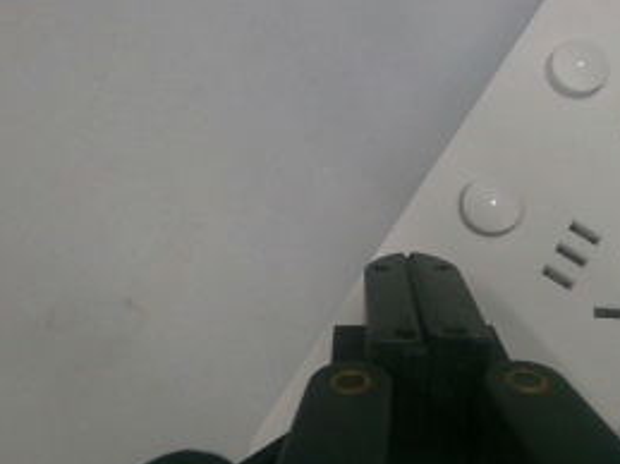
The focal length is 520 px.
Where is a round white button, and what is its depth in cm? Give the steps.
Position in the image: (491, 204)
Edges: (460, 208), (523, 208)
Apparent span = 523 - 460 = 63 px
Real span ≈ 1.5 cm
Distance = focal length * real span / apparent span = 520 * 1.5 / 63 = 12.4 cm
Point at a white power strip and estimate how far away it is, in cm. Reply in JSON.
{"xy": [611, 202], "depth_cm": 12.4}
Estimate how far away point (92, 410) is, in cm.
14.8
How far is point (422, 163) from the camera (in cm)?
16.0
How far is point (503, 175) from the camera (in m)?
0.126
